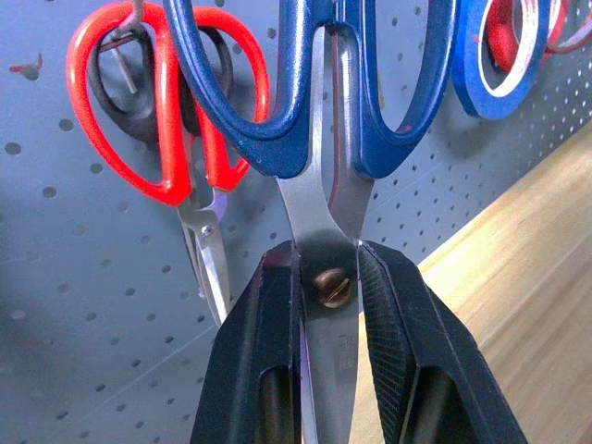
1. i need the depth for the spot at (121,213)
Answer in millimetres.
202 millimetres
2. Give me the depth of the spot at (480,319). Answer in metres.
0.311 metres
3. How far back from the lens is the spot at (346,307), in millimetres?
102 millimetres
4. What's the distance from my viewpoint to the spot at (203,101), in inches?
3.0 inches
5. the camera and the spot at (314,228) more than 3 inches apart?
Yes
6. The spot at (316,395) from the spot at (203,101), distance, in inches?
3.4 inches
